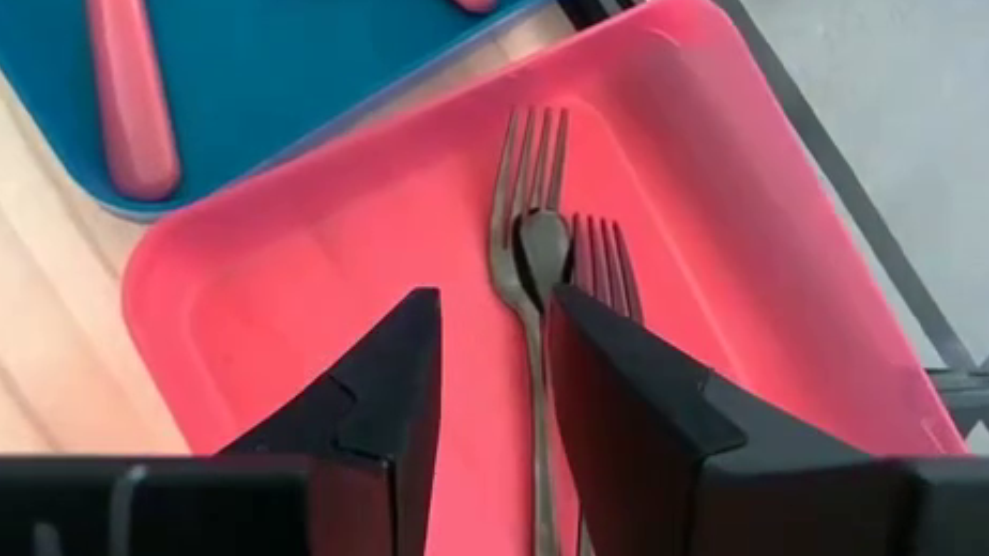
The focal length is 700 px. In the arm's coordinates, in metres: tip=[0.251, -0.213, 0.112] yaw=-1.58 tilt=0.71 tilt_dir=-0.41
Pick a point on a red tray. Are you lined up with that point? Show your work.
Red tray: at (292, 296)
Going straight down, the gripper lands at: (349, 352)
Error right in the picture ≈ -0.019 m
Error up in the picture ≈ 0.017 m
Picture right, in the arm's axes = (cos(yaw), sin(yaw)) = (cos(-1.58), sin(-1.58)) = (-0.009, -1.000)
Picture up, in the arm's axes = (-sin(yaw), cos(yaw)) = (1.000, -0.009)
Move = error right * picture right + error up * picture up = -0.019 * (-0.009, -1.000) + 0.017 * (1.000, -0.009) = (0.017, 0.019) m
New position = tip + move = (0.251, -0.213) + (0.017, 0.019) = (0.268, -0.194) m
Distance to move = sqrt(0.017^2 + 0.019^2) = 0.025 m
Lined up (within 0.02 m)? 0.025 >= 0.02, so no
